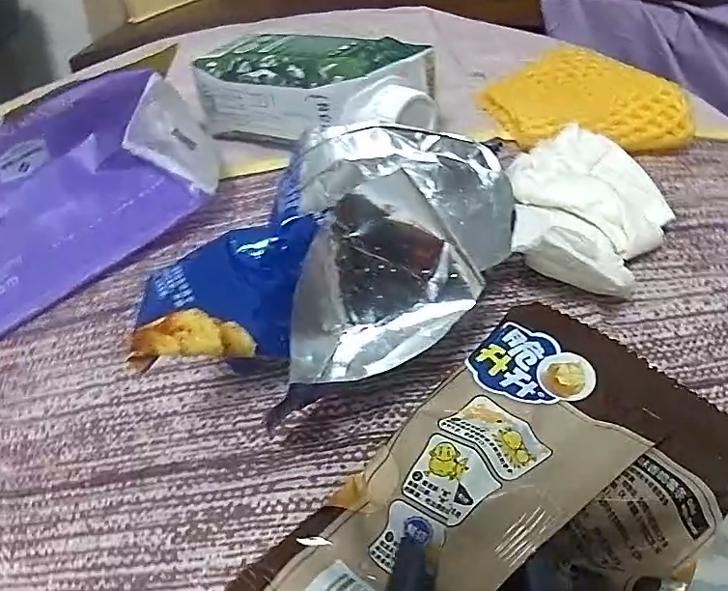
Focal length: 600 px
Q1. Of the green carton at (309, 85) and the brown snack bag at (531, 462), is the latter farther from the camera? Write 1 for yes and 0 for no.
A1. 0

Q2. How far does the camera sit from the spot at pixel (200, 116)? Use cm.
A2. That's 34.2 cm.

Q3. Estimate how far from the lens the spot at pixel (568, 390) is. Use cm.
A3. It's roughly 13.3 cm from the lens.

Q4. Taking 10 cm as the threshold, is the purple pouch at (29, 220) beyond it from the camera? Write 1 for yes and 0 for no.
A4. 1

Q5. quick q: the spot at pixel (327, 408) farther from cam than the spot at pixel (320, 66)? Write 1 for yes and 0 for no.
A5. 0

